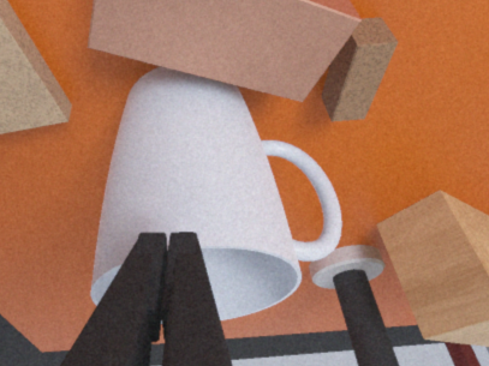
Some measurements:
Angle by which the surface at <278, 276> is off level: 89°
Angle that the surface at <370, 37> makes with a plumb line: 1°
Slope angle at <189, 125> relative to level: 86°
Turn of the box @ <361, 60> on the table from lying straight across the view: 87°
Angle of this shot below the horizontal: 35°
